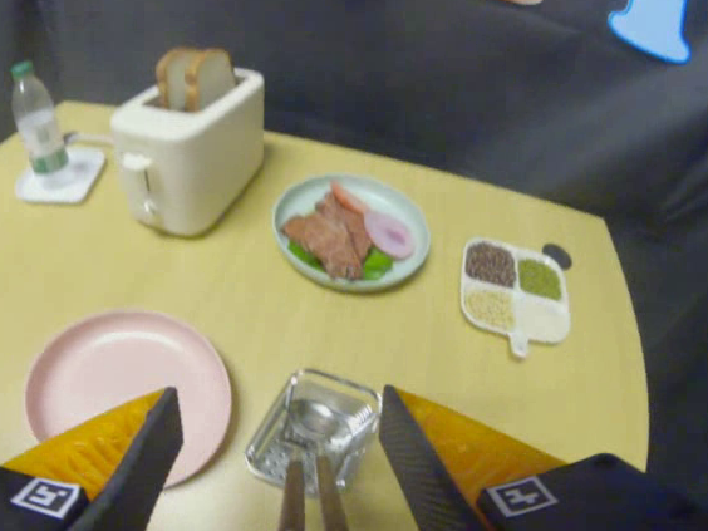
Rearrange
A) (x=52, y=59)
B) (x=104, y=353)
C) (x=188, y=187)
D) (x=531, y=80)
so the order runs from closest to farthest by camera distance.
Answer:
(x=104, y=353)
(x=188, y=187)
(x=531, y=80)
(x=52, y=59)

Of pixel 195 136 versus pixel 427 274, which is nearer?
pixel 195 136

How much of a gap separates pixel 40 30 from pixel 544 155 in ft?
3.939

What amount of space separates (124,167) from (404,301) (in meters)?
0.370

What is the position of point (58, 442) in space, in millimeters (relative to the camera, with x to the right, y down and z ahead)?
(-81, 61, 84)

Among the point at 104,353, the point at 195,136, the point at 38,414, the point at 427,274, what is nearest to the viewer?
the point at 38,414

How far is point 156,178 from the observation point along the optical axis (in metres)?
0.405

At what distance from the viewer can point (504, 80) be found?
0.569 metres

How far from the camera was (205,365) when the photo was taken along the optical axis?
36.5cm

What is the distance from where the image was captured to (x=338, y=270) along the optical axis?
434 mm

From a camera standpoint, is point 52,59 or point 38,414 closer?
point 38,414

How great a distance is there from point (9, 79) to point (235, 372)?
1.020 meters

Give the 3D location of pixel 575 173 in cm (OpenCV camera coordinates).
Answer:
(40.0, -17.5, 64.0)

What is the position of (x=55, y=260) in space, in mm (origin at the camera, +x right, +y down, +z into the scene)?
(-371, -1, 419)

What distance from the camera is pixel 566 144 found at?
2.002 ft

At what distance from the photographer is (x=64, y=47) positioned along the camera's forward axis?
678 millimetres

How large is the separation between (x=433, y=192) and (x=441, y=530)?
0.580 m

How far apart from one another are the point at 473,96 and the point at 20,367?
766mm

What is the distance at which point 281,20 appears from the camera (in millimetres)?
575

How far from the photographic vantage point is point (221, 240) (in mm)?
488

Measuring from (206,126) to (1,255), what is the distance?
353 millimetres

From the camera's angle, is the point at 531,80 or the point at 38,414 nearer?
the point at 38,414

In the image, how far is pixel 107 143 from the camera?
589 mm
